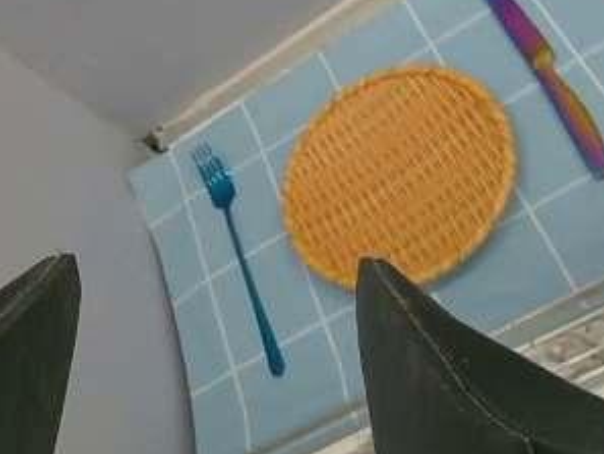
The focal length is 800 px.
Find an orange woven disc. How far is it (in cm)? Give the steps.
Position in the image: (399, 176)
Edge pixels: (285, 184), (512, 165)
Apparent size = sqrt((512 - 285)^2 + (184 - 165)^2) = 228 px
Actual size ≈ 17.4 cm
Distance = focal length * actual size / apparent size = 800 * 17.4 / 228 = 61.1 cm
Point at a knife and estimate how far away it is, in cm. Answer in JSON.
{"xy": [535, 49], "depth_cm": 57.7}
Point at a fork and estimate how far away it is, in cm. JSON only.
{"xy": [214, 176], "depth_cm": 69.1}
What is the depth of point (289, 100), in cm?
68.5
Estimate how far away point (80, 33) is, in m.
0.674
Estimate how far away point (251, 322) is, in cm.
61.5
